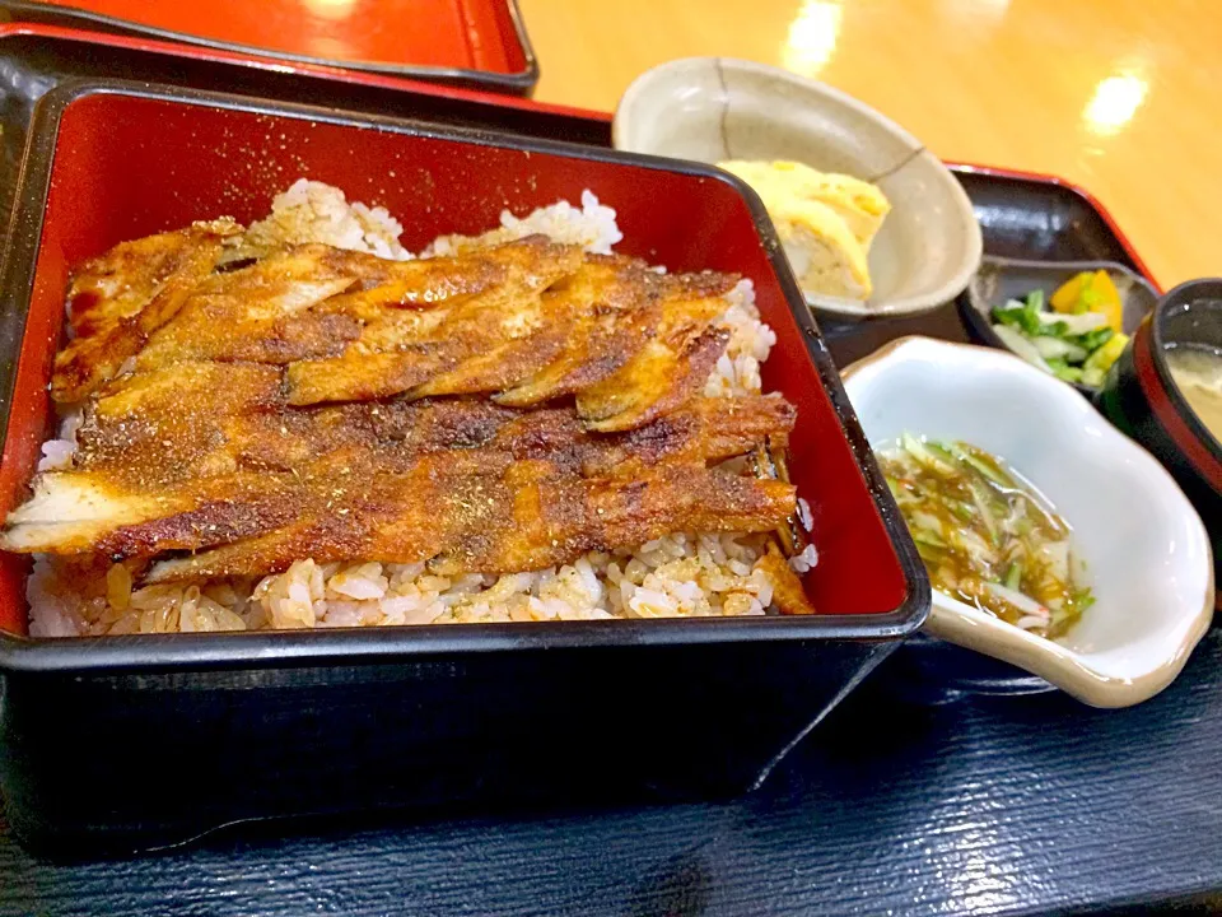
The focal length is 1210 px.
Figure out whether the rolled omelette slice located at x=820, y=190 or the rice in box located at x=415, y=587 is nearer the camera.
rice in box

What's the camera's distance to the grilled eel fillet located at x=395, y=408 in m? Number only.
0.211

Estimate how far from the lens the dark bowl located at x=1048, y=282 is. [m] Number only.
0.331

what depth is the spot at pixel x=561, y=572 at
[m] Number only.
0.204

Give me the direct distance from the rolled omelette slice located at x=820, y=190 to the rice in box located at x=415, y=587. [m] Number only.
0.162

